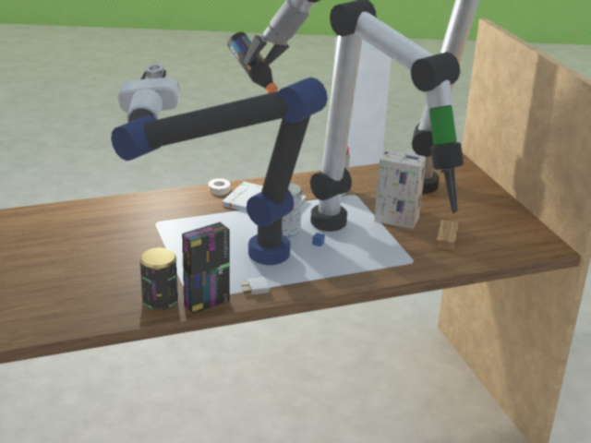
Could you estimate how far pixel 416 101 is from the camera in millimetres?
4575

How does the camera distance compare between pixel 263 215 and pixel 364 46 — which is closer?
pixel 263 215

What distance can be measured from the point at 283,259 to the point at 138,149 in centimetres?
42.5

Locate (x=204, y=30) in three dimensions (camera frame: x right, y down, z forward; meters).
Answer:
(-0.548, -1.148, 5.451)

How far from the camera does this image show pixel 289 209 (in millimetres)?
1998

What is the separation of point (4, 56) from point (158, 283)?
11.611 feet

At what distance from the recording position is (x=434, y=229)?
2.186 m

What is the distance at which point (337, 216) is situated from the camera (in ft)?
7.063

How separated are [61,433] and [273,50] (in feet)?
3.788

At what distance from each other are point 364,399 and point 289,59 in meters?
2.866

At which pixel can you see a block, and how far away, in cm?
[447, 234], 211.8 cm

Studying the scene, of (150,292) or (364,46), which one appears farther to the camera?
(364,46)

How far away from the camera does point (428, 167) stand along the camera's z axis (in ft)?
7.634

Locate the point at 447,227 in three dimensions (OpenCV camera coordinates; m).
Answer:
(0.360, 0.014, 2.149)

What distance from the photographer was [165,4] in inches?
211.58

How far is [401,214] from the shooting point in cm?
217.3

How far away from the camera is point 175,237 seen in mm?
2110

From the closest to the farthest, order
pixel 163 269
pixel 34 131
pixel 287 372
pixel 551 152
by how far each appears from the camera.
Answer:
pixel 163 269, pixel 551 152, pixel 287 372, pixel 34 131
